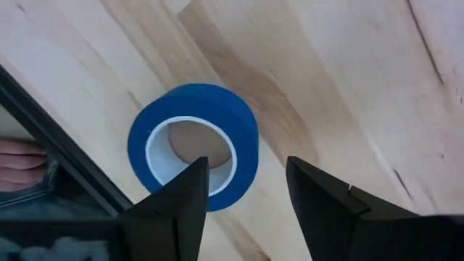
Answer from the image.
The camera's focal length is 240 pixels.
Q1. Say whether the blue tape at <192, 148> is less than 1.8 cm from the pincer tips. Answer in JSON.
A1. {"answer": false}

